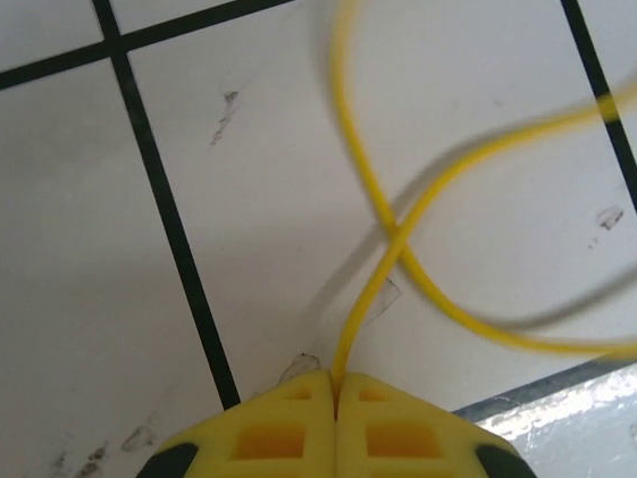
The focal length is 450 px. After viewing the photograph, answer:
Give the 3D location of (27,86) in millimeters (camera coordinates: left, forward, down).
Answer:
(62, 96, -33)

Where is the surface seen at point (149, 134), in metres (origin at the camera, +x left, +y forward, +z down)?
(0.036, 0.097, -0.022)

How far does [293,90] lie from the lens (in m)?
0.097

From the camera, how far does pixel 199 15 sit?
97 mm

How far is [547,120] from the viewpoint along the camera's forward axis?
0.322ft

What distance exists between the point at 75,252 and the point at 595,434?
119mm

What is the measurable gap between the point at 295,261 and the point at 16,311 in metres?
0.059

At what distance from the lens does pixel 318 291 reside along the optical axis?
9.6 cm

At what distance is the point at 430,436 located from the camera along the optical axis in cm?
7.0

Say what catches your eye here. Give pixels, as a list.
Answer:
- yellow cable (397, 242)

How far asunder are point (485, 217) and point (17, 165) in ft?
0.331

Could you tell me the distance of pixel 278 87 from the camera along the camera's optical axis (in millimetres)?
97

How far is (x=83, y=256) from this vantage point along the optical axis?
3.77 inches

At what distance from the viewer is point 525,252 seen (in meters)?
0.097

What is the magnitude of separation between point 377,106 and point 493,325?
5.4cm
